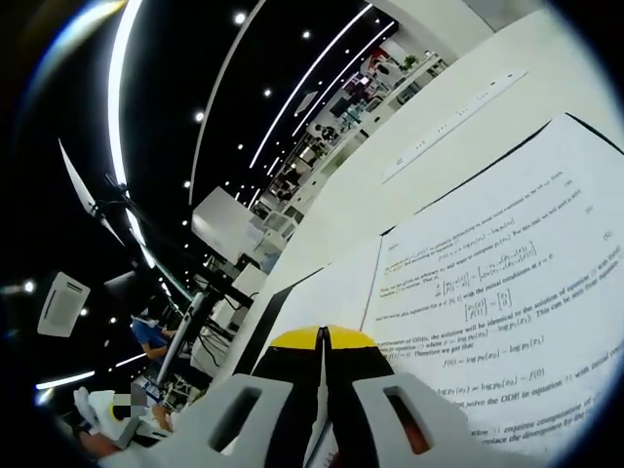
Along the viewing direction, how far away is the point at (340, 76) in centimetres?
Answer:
502.1
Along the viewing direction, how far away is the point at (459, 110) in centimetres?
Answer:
20.4
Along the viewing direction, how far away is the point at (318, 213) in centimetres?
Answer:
58.8
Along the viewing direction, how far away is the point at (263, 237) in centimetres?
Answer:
393.8
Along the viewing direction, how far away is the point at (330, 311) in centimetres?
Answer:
17.1
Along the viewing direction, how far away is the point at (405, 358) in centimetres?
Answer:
7.9
